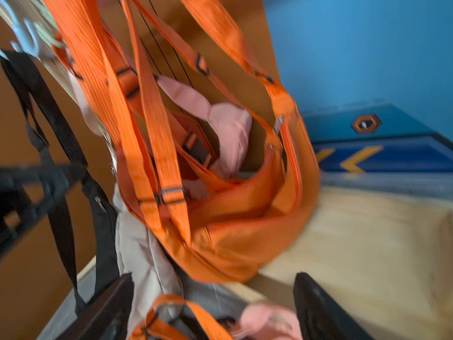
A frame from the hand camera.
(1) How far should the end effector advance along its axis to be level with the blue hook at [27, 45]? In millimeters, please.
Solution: About 278 mm.
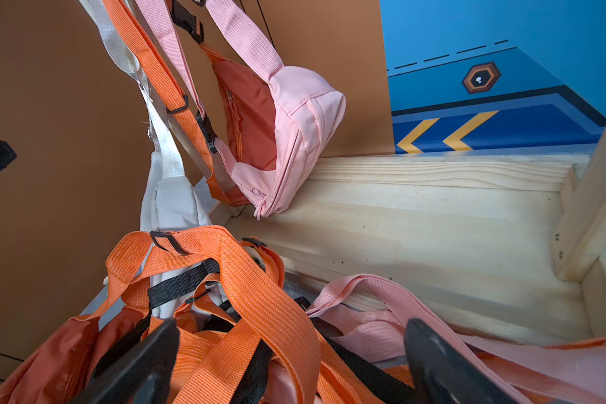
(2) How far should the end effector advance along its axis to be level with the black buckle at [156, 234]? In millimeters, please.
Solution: About 153 mm.
